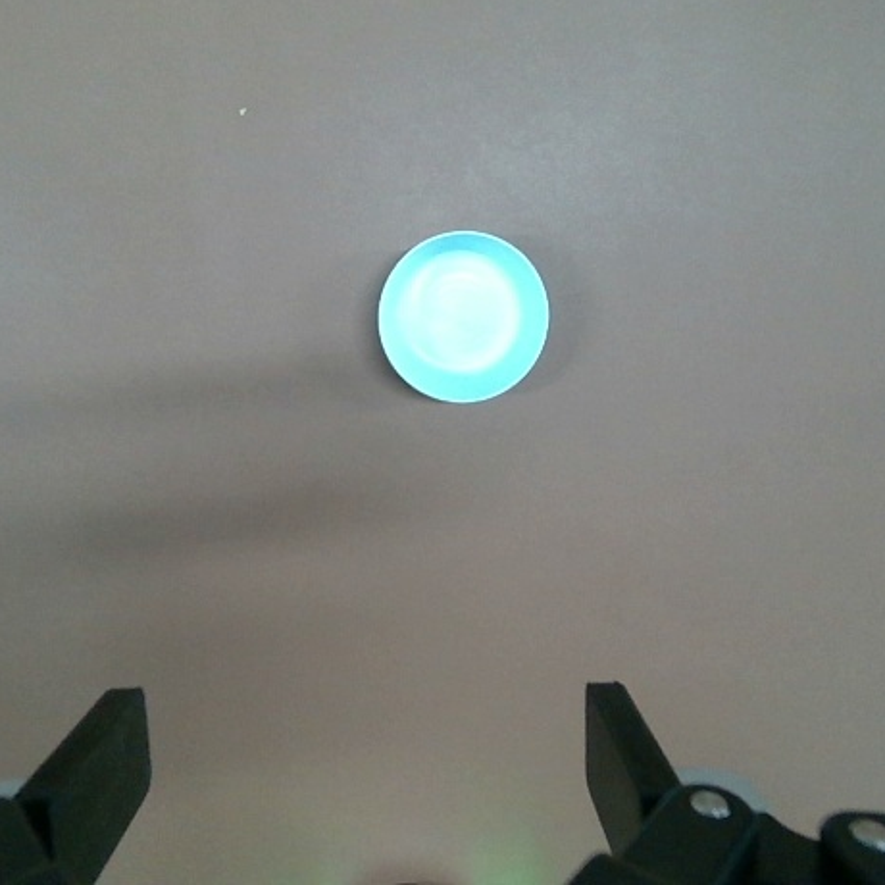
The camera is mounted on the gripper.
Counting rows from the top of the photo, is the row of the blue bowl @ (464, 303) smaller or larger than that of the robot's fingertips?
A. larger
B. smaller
B
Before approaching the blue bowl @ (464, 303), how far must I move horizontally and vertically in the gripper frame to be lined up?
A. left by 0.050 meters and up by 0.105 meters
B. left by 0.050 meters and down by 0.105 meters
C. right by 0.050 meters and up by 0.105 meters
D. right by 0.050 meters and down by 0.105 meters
C
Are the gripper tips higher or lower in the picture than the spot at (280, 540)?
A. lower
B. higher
A
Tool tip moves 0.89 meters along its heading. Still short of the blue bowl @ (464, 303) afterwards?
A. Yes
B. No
B
